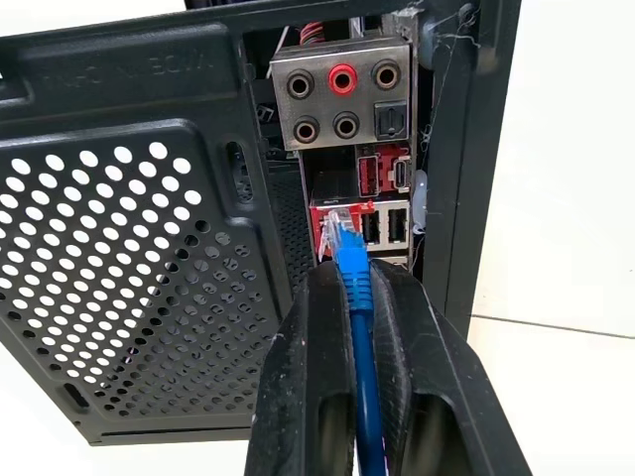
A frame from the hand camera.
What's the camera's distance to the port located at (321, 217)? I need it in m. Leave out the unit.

0.127

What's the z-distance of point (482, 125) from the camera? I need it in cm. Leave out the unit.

10.7

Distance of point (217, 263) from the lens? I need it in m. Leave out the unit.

0.136

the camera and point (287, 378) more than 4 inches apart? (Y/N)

N.

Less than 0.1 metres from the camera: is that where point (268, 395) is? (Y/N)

Y.

